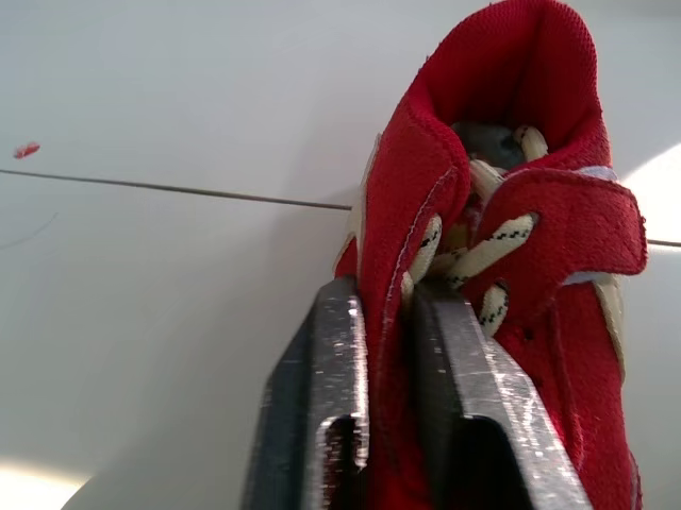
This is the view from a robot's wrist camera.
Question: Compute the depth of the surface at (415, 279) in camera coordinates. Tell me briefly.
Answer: Estimated at 8.6 cm.

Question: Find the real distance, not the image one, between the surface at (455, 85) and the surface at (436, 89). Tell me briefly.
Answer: I'd say 0.5 cm.

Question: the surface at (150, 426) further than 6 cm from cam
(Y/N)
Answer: Y

